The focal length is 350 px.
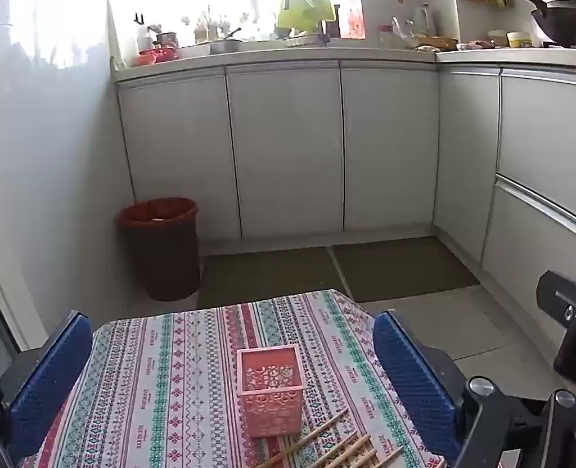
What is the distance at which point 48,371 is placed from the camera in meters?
0.074

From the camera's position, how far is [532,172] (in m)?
0.743

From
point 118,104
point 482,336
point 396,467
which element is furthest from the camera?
point 118,104

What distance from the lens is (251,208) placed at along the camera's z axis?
50.63 inches

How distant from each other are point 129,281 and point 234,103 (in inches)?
28.35

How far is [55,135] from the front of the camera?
0.673 metres

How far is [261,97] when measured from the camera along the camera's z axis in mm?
1118

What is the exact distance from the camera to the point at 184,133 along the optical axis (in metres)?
1.139

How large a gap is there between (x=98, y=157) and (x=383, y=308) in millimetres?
990

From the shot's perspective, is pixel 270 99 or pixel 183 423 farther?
pixel 270 99

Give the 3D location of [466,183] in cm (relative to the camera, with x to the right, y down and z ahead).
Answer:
(62.9, -16.6, 109.5)

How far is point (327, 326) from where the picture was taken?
591 millimetres

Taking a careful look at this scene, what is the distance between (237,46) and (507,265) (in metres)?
1.365

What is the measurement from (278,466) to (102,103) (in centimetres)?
107.5

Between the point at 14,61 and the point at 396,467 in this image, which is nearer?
the point at 396,467

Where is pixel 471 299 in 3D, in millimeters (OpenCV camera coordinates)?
(620, 219, 1032)

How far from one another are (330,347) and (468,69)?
97.2cm

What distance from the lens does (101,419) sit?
390 millimetres

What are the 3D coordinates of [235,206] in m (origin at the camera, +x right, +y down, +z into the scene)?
(-0.194, -0.103, 1.275)

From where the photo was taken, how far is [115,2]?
950 mm

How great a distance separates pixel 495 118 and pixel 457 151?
26.2 cm

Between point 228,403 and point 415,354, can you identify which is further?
point 228,403

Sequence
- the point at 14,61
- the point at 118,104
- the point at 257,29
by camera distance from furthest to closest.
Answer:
the point at 257,29 → the point at 118,104 → the point at 14,61
